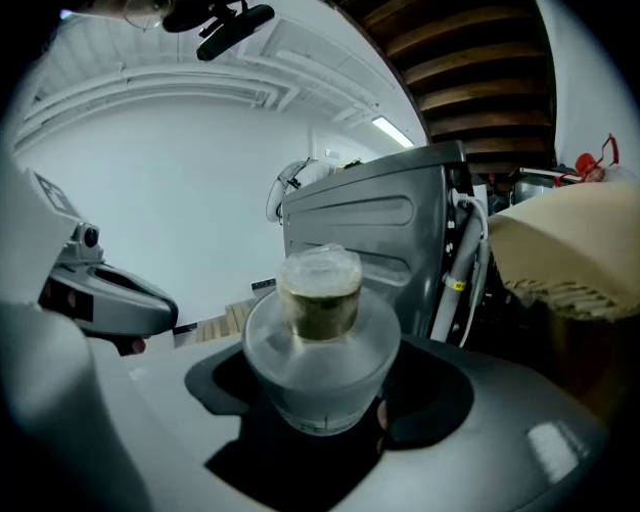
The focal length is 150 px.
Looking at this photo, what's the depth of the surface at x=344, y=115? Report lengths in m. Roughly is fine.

1.8 meters

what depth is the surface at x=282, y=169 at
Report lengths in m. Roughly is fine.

1.8 meters

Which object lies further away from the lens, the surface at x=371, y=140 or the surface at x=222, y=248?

the surface at x=371, y=140

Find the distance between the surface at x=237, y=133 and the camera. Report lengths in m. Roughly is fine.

1.3 meters

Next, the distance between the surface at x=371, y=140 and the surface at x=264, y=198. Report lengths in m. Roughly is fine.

2.6 meters

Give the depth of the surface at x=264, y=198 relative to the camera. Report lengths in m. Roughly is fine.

1.7 meters

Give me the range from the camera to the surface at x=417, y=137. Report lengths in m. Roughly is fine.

2.5 meters

